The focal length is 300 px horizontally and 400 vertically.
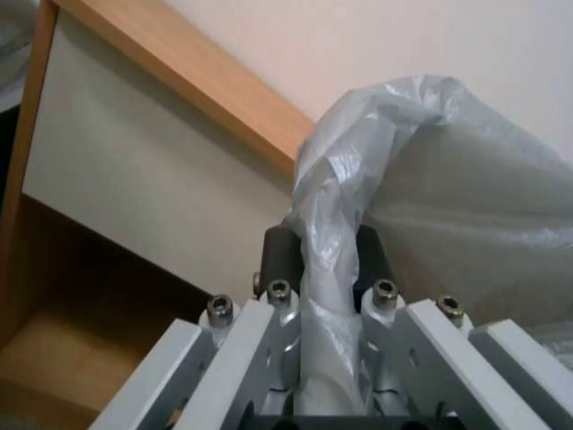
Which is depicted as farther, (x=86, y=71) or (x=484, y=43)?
(x=484, y=43)

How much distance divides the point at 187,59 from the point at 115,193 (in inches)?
4.99

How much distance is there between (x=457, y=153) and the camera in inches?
5.38

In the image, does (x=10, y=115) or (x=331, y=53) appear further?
(x=331, y=53)

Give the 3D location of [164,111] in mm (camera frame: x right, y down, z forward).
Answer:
(-111, -71, 269)

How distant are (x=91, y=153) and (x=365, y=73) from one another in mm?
500

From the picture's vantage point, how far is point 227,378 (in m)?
0.068

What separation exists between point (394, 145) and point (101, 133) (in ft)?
0.858

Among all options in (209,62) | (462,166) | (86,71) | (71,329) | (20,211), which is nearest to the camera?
(462,166)

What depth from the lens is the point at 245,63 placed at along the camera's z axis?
0.569 meters

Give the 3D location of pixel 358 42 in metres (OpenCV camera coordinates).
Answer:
(0.141, -0.255, 0.576)

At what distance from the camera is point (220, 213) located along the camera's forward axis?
0.308 m

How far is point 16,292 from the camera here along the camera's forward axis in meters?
0.367

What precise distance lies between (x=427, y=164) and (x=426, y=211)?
2.3 centimetres

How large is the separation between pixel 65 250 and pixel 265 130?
1.265 ft

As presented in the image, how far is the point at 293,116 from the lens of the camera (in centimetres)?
49.2

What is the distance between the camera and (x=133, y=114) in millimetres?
268

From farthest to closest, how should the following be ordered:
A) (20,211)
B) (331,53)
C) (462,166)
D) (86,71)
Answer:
1. (331,53)
2. (20,211)
3. (86,71)
4. (462,166)

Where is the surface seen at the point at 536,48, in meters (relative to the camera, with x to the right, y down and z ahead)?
(0.530, -0.264, 0.614)

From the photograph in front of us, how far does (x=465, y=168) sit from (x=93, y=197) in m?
0.314

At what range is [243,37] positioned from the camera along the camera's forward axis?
55.4 cm

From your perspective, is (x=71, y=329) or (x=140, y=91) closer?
(x=140, y=91)

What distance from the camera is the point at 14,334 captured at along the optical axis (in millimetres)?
407
